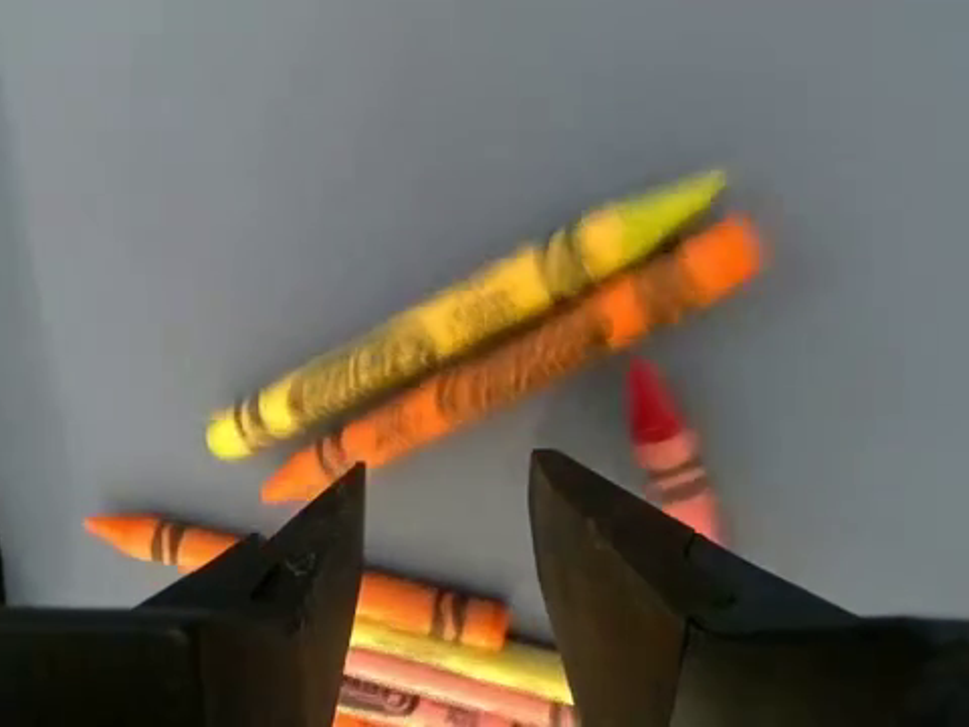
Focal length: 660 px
Taking its longest dimension, the yellow crayon at pixel (471, 314) measures about 10.0 centimetres.
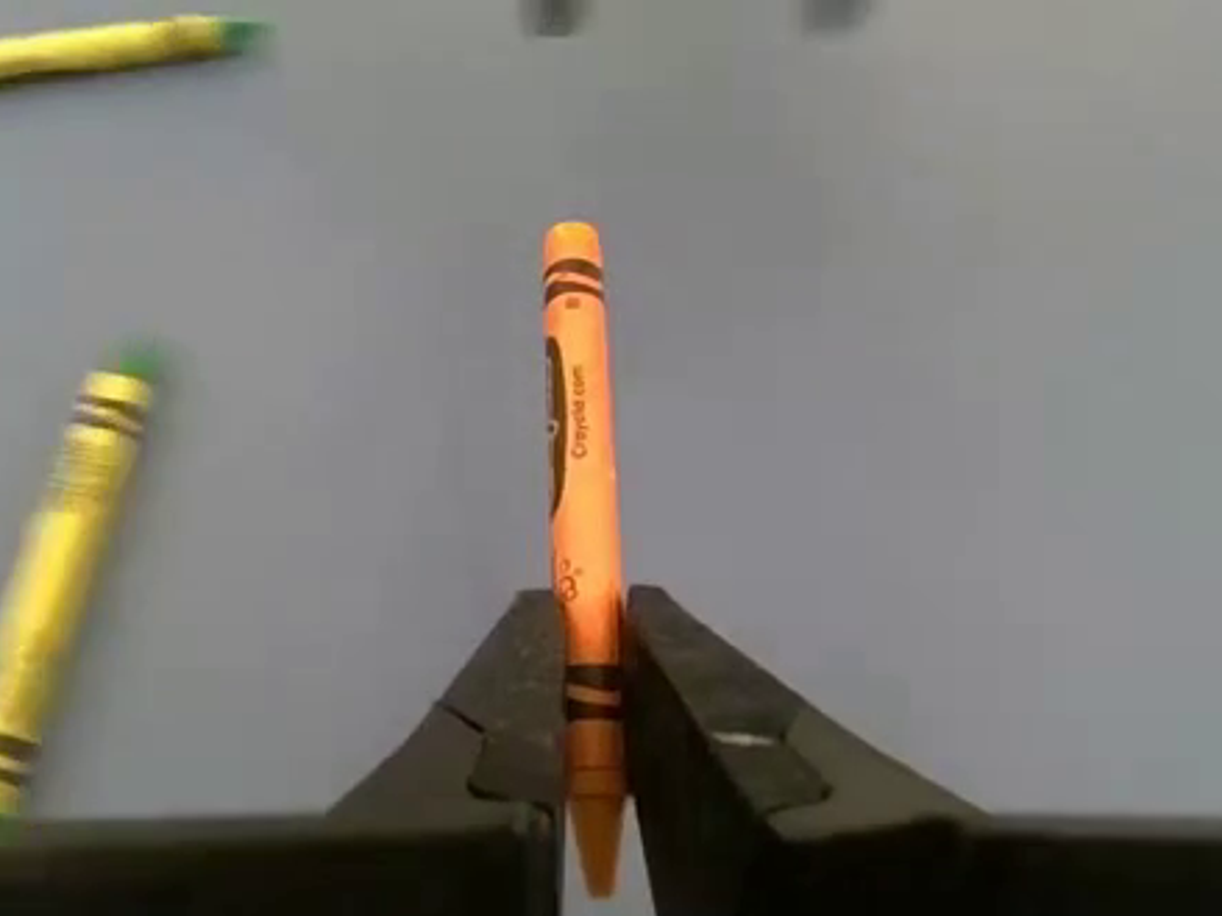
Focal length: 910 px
Taking its longest dimension, the orange crayon at pixel (580, 449) measures about 8.7 centimetres.
